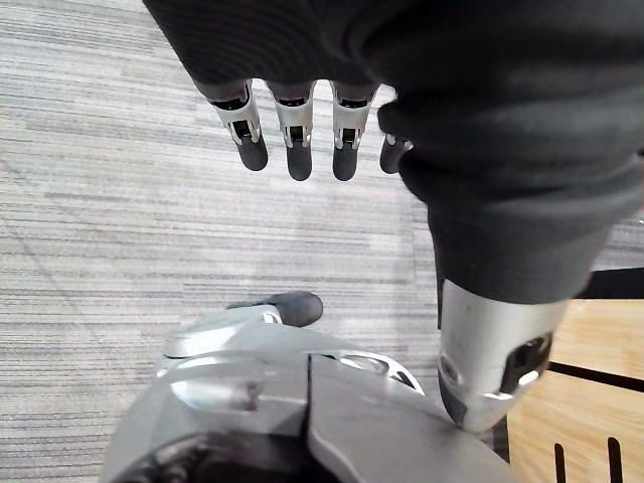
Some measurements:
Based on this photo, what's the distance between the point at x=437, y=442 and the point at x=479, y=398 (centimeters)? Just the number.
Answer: 1.8
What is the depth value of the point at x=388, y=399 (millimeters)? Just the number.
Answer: 99
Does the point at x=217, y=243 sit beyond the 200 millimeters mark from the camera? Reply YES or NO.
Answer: YES.
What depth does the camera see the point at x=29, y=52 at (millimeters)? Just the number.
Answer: 537
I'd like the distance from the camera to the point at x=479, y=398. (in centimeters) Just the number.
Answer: 8.3
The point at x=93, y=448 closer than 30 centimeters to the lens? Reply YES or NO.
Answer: NO.
